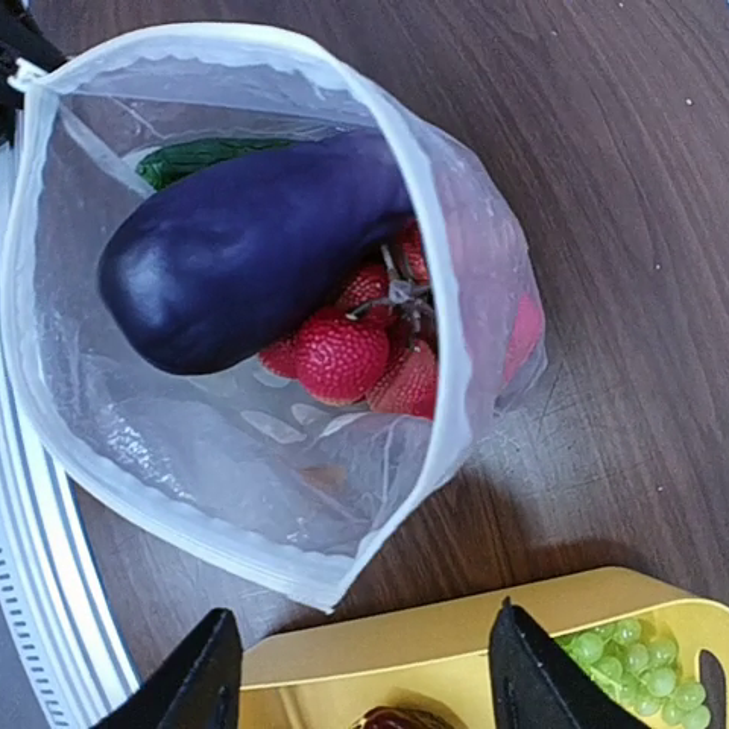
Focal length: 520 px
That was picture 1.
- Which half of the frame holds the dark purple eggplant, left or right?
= left
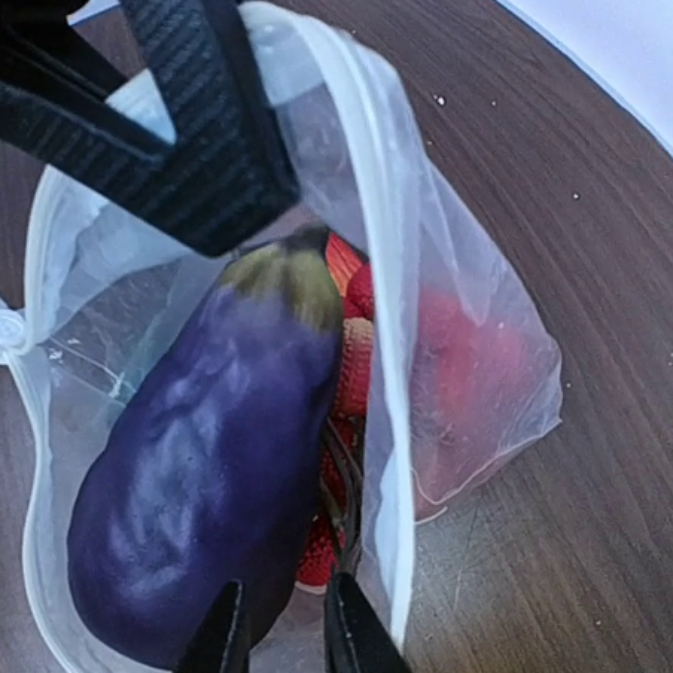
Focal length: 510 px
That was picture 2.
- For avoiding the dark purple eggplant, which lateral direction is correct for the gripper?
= right
